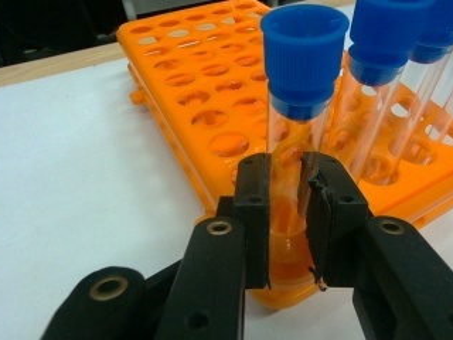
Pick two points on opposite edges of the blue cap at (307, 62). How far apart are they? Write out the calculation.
Physical size ≈ 1.5 cm
Edge pixels: (265, 62), (340, 62)
Size in the image = 340 - 265 = 75 px
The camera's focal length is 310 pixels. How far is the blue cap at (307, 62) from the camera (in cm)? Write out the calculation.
Distance = focal length × physical size / size in the image = 310 × 1.5 / 75 = 6.2 cm
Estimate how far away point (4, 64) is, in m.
1.340
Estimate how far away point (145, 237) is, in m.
0.164
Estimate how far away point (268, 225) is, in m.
0.078
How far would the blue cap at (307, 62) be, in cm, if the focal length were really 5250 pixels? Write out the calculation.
Distance = focal length × physical size / size in the image = 5250 × 1.5 / 75 = 105.0 cm
